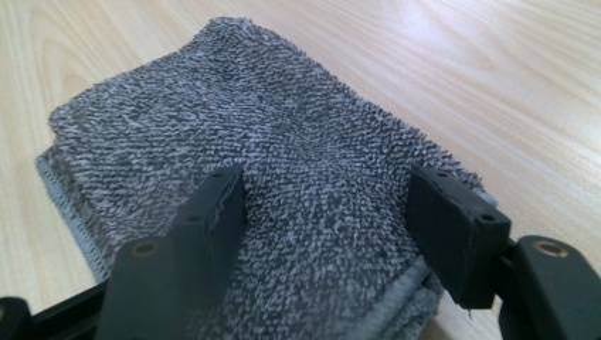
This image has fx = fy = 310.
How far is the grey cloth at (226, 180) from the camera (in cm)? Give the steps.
Actual size ~ 13.5 cm
Edges: (81, 94), (436, 304)
Apparent size = sqrt((436 - 81)**2 + (304 - 94)**2) = 412 px
Distance from the camera = focal length * actual size / apparent size = 310 * 13.5 / 412 = 10.2 cm
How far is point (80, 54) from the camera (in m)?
0.18
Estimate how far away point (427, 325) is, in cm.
8.7
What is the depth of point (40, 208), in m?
0.13
